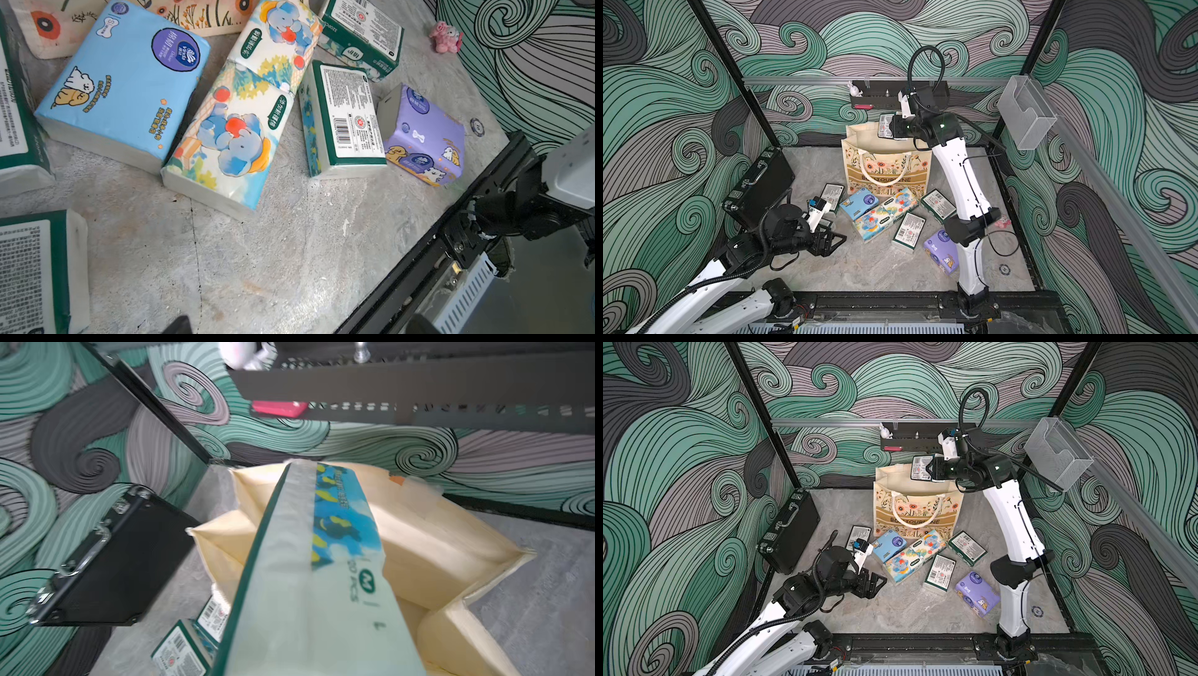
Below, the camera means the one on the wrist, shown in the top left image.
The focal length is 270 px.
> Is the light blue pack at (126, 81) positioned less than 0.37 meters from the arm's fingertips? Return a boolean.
True
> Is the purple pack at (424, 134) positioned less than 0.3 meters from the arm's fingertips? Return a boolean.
False
